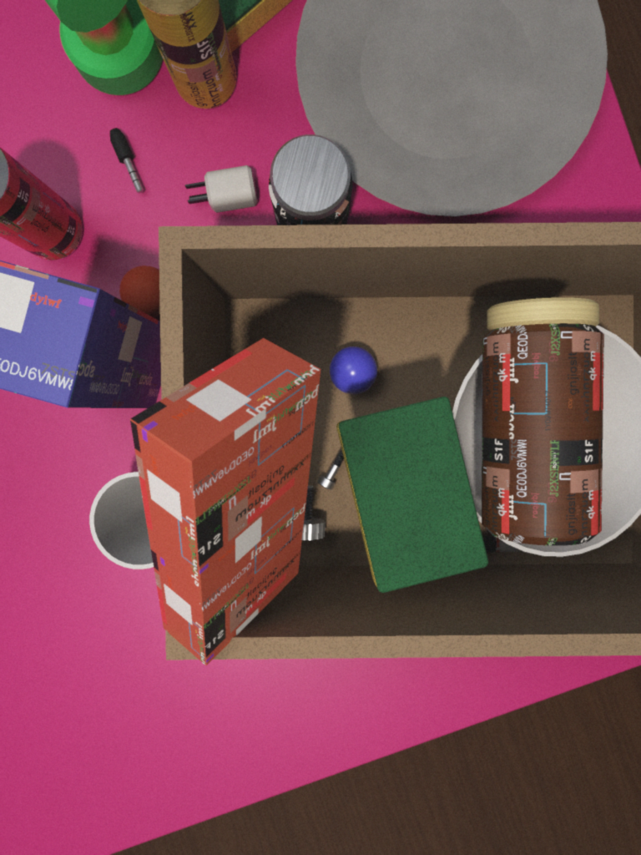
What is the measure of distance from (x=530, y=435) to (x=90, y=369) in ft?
0.872

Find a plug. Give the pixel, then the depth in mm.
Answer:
(125,155), 520 mm

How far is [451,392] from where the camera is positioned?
53.6 cm

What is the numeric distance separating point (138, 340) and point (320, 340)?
0.159 m

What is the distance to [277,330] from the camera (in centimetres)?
53.4

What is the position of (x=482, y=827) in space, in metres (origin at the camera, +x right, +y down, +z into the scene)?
(0.363, 0.898, 1.388)

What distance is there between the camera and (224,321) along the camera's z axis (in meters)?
0.533

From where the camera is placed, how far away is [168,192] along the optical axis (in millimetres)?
533

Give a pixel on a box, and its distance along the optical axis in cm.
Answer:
(75, 343), 35.1 cm

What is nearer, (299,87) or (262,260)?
(262,260)

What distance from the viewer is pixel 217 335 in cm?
49.3

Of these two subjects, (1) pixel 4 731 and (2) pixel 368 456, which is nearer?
(2) pixel 368 456

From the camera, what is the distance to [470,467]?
1.544 feet

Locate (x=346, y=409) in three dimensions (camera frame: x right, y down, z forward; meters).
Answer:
(0.023, -0.016, 0.536)

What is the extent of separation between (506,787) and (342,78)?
1.456m

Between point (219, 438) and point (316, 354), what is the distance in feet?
0.946

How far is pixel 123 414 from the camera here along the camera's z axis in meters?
0.539

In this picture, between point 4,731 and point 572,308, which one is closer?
point 572,308

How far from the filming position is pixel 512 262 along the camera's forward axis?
40.9 cm
